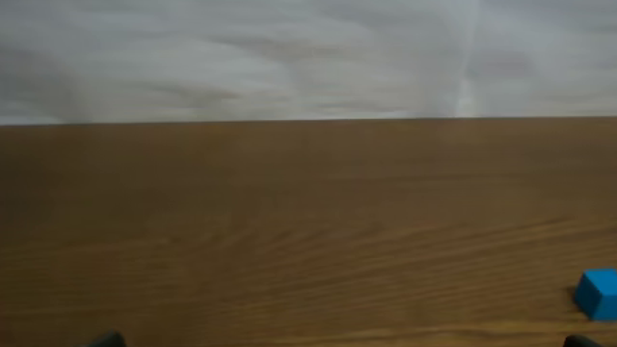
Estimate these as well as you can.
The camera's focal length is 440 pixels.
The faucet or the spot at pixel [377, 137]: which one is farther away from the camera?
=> No faucet in view, so I can't say.
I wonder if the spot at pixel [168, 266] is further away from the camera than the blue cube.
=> Yes
